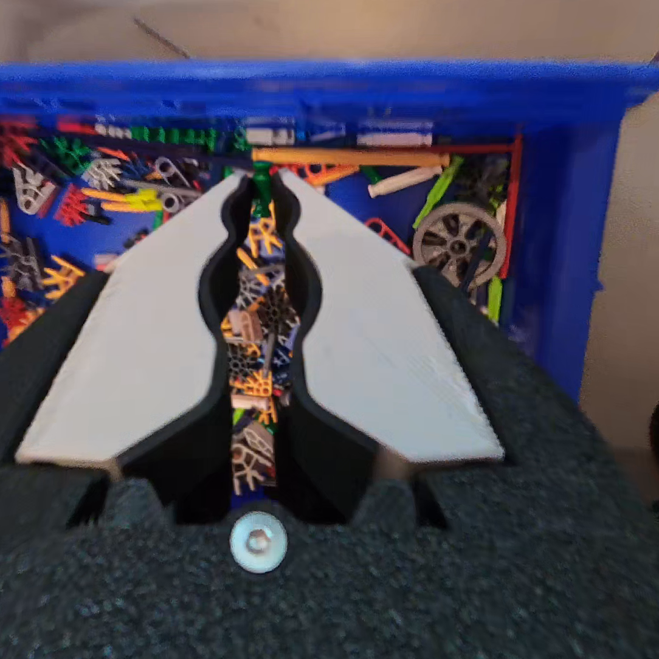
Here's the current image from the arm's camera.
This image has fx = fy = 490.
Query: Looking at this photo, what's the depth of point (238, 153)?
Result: 8.5in
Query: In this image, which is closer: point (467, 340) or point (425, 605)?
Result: point (425, 605)
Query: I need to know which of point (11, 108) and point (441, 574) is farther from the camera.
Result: point (11, 108)
